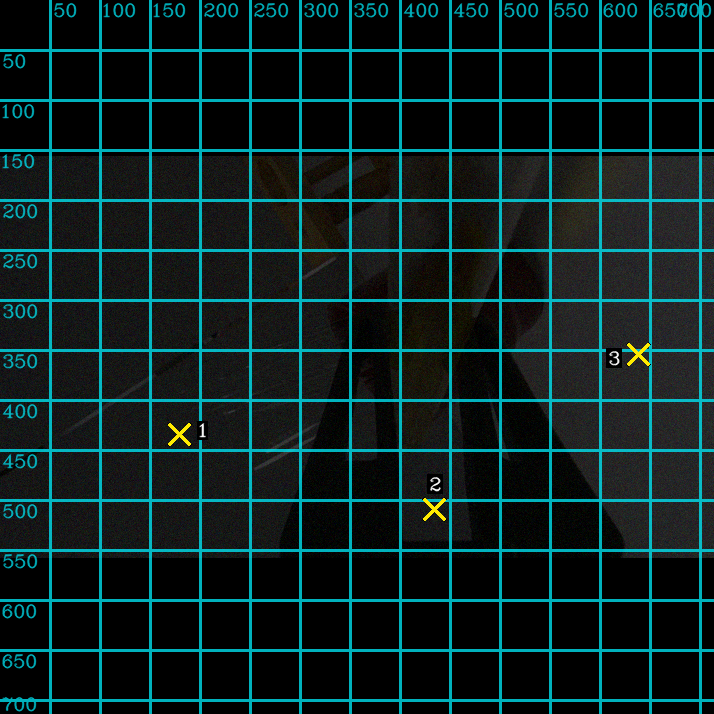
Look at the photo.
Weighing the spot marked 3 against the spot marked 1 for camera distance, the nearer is the spot marked 3.
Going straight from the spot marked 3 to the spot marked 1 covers 34.8 centimeters.
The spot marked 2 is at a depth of 47.8 centimeters.
